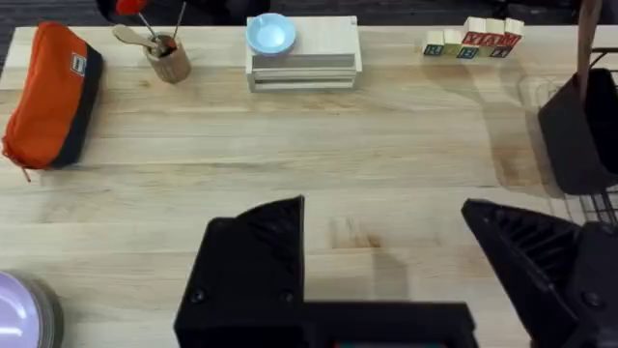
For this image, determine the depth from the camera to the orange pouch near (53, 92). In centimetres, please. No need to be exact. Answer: Approximately 51 cm
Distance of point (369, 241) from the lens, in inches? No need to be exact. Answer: Approximately 21 in
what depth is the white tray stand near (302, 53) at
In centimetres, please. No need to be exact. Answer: Approximately 57 cm
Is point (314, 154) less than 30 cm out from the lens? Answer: No
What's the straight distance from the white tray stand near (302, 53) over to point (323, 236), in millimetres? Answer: Approximately 293 mm
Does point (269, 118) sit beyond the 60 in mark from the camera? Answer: No
